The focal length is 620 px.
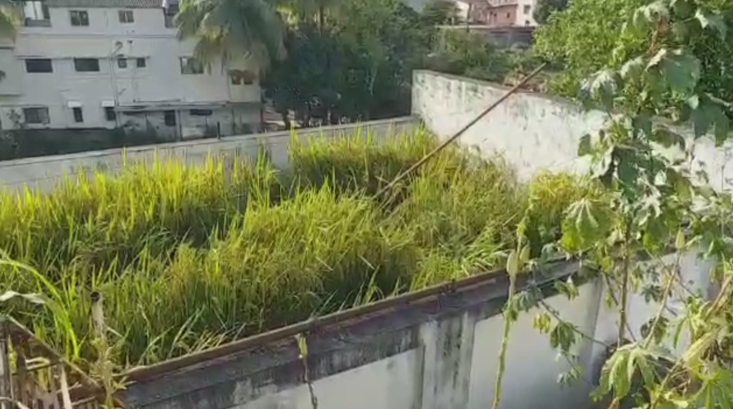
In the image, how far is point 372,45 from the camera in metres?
18.0

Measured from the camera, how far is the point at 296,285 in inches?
124

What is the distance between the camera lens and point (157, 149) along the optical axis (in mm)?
5379

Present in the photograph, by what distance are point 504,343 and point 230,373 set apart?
120 centimetres

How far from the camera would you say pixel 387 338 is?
113 inches

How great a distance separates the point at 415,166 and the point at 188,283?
224 cm

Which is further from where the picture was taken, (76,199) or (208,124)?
(208,124)

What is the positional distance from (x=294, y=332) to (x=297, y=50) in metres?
15.7

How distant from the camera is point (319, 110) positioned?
706 inches

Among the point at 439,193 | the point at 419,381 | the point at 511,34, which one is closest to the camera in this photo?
the point at 419,381

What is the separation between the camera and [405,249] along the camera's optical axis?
358cm

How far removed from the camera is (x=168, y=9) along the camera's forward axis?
17.3m

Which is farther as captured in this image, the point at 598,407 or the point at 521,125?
the point at 521,125

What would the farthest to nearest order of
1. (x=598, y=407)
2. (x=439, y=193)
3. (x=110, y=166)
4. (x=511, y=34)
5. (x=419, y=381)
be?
(x=511, y=34)
(x=110, y=166)
(x=439, y=193)
(x=598, y=407)
(x=419, y=381)

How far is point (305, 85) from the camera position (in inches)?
690

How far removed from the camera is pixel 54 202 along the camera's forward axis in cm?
383

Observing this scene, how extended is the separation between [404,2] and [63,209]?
723 inches

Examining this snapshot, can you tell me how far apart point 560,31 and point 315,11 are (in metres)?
11.2

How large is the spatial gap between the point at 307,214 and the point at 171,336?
1174mm

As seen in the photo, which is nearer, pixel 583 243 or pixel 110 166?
pixel 583 243

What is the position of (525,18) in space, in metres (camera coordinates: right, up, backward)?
(7.68, 8.99, -29.78)

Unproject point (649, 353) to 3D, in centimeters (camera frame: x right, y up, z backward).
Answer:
(58, -30, -126)

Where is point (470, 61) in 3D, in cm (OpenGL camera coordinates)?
(299, 413, -1783)
